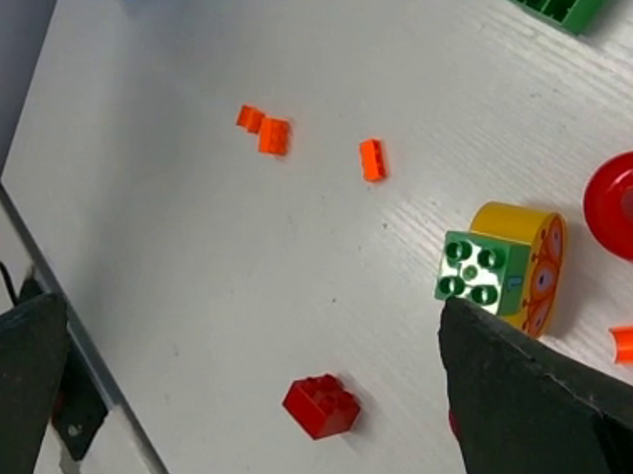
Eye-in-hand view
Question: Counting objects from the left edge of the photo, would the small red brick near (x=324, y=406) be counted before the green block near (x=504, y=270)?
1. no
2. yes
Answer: 2.

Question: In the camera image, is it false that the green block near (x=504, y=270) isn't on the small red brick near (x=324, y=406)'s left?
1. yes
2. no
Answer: 2.

